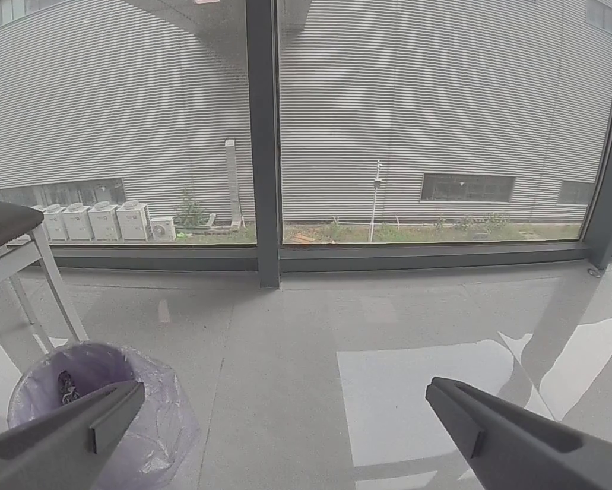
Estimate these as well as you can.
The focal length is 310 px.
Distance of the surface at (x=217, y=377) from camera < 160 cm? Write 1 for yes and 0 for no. 1
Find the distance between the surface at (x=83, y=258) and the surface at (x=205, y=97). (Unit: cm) Around 77.2 cm, point to point.
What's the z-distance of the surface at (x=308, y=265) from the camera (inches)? Roughly 42.2 in from the viewpoint.
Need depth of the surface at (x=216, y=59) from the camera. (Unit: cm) It's about 77.9 cm away.
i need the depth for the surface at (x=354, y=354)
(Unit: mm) Close to 773 mm.
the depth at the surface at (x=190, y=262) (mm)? Maybe 1049 mm.
